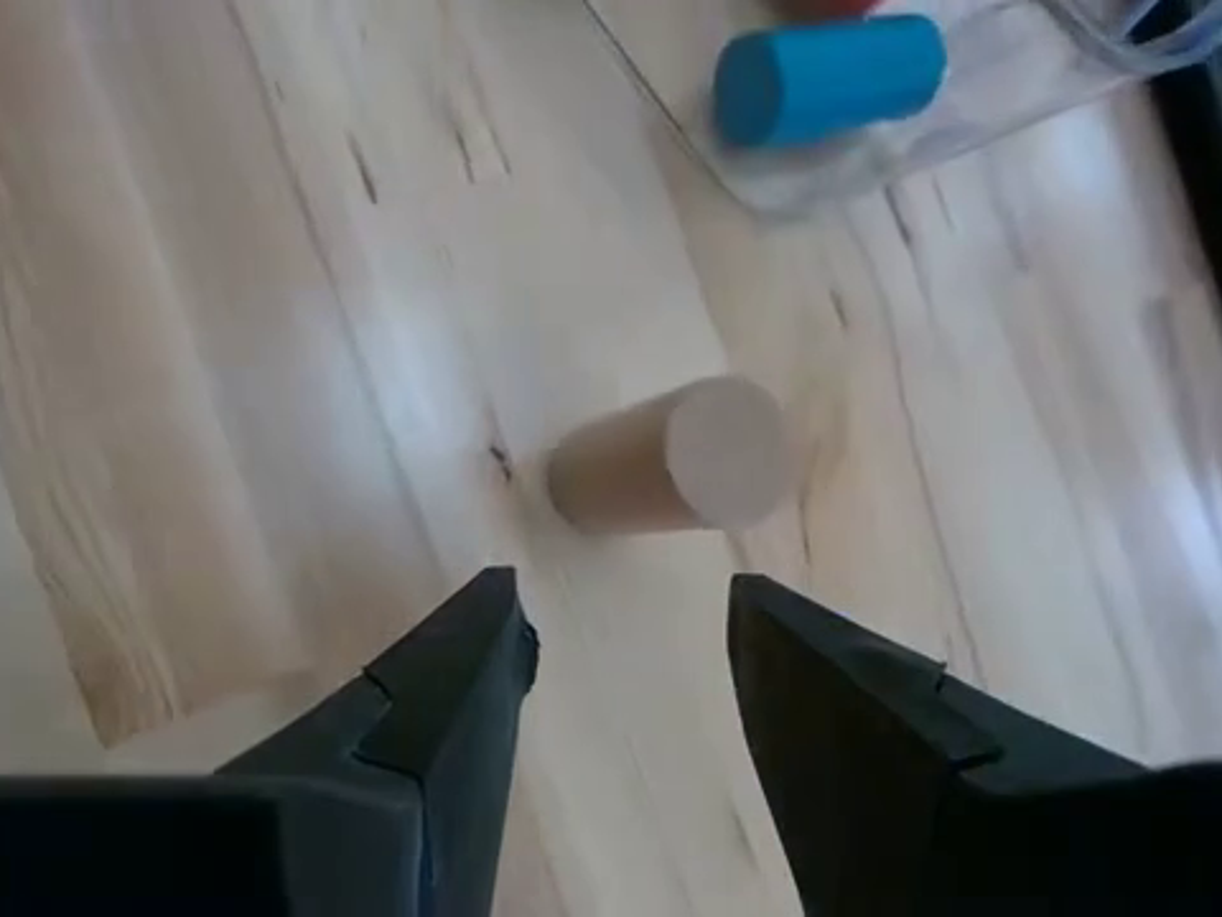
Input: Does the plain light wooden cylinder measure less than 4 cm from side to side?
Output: Yes
